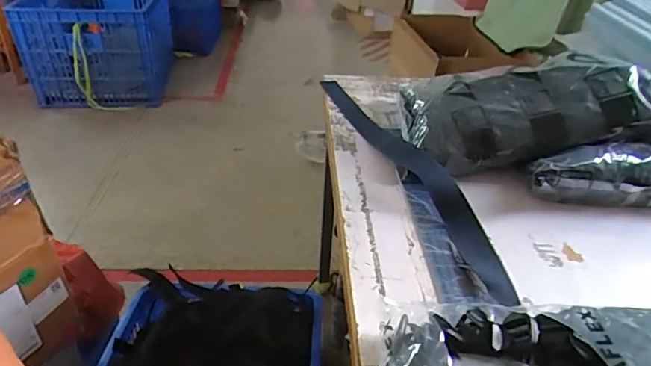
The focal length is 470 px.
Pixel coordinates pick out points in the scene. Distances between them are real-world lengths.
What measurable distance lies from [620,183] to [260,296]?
710 mm

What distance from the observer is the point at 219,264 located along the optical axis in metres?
1.449

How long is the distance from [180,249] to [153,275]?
1.789 ft

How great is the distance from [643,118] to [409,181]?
0.317 meters

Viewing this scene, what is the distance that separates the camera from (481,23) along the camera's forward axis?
167.8 cm

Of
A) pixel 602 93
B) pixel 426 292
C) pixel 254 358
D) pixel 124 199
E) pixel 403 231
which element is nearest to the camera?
pixel 426 292

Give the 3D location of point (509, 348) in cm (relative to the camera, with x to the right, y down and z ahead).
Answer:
(16.2, 14.6, 41.4)

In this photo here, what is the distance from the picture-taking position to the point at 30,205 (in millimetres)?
732

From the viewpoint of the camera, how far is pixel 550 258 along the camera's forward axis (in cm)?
53.2

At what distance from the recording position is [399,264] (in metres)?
0.515

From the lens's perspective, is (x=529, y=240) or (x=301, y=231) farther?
(x=301, y=231)

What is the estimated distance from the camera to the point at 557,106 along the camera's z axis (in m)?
0.607

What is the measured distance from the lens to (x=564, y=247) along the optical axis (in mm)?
544

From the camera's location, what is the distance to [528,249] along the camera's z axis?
0.549 m

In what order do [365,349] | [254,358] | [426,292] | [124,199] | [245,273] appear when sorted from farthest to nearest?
1. [124,199]
2. [245,273]
3. [254,358]
4. [426,292]
5. [365,349]

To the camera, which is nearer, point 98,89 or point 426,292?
point 426,292

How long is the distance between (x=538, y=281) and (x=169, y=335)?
0.718m

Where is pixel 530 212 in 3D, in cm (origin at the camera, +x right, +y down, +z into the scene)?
(26.9, 3.9, 61.7)

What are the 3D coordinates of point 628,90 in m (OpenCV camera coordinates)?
(0.408, -0.124, 0.632)

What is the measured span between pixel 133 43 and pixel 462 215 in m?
2.172

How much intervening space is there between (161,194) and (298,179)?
74.5 cm

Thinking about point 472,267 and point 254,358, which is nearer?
point 472,267

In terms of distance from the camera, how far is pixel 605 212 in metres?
0.615
